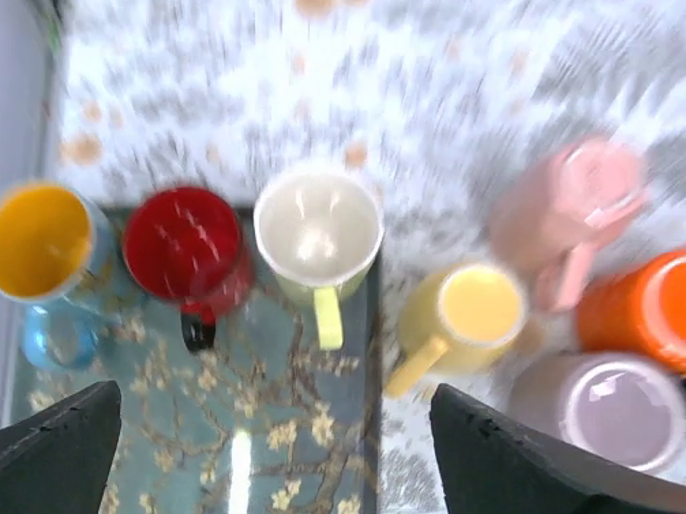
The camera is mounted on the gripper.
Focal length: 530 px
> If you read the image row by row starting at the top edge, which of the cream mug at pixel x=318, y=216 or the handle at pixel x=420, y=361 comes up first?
The cream mug
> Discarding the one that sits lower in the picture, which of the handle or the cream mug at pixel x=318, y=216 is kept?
The cream mug
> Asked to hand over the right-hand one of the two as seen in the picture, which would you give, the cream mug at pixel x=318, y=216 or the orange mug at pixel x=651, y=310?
The orange mug
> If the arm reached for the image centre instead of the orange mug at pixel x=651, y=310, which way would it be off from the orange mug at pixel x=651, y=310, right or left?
Left
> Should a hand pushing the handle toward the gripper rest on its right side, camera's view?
Yes
